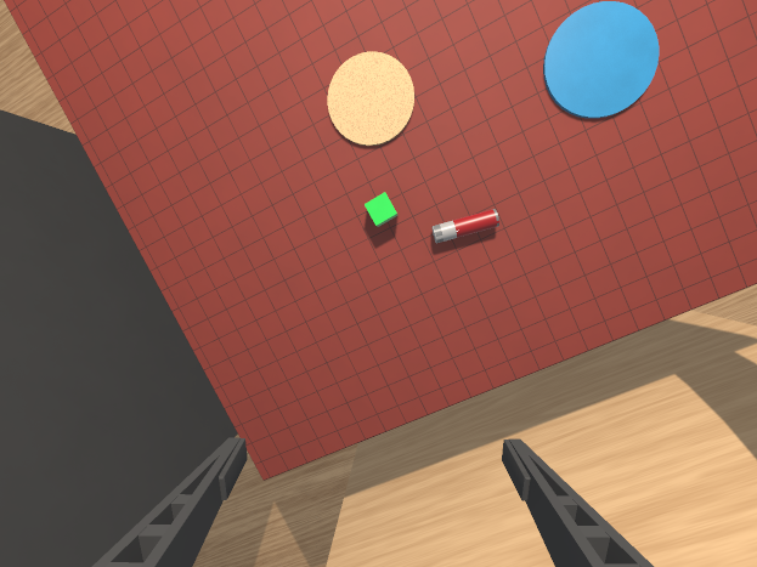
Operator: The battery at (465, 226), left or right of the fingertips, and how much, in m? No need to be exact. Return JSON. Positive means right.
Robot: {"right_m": 0.09}
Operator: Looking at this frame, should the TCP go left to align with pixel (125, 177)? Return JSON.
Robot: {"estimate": true}
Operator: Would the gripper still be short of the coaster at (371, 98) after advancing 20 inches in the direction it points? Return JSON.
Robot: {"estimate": false}
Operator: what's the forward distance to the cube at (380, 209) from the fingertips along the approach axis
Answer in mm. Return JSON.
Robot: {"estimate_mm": 260}
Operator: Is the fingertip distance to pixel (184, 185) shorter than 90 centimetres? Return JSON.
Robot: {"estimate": true}
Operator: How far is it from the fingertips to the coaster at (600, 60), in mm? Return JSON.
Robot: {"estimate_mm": 404}
